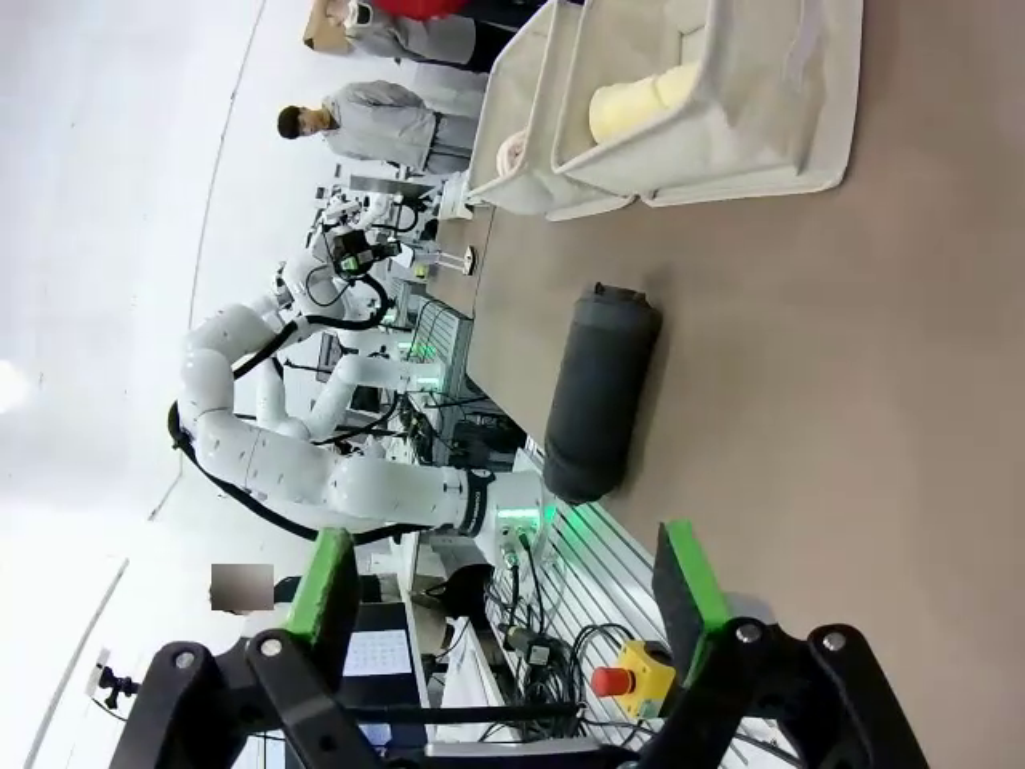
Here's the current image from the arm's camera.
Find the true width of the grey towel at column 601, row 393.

About 3.1 inches across.

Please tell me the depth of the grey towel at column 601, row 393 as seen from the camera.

Close to 20.4 inches.

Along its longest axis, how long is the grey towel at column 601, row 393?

That's around 8.3 inches.

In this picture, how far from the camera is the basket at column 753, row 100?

11.7 inches, roughly.

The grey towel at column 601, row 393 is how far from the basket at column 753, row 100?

I'd say 11.4 inches.

